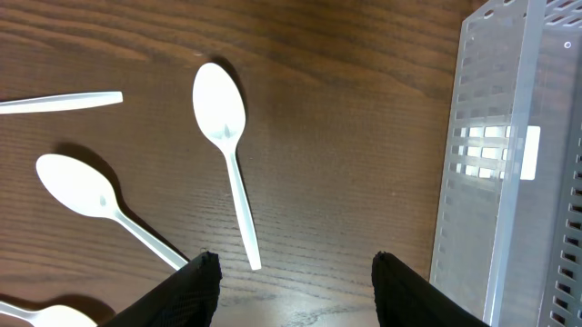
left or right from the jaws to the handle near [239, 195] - Left
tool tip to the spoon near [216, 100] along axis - 15 cm
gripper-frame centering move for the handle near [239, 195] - 4 cm left, 6 cm down
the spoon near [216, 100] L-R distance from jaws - 6 cm left
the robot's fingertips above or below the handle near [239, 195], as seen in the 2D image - Below
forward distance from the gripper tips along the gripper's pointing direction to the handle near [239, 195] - 14 cm
